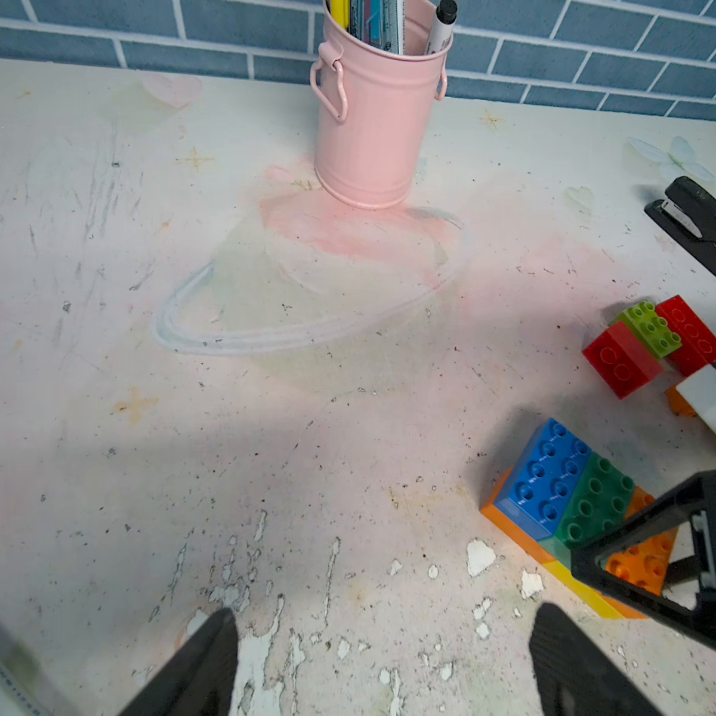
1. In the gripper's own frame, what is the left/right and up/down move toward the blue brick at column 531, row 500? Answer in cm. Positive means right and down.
(8.4, 7.4)
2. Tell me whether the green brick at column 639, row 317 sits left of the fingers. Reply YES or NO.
NO.
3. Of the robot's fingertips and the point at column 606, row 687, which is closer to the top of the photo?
The robot's fingertips.
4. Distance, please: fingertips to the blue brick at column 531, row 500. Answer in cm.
16.0
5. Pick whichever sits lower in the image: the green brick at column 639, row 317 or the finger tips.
The finger tips.
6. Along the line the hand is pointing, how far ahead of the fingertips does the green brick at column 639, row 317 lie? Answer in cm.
26.5
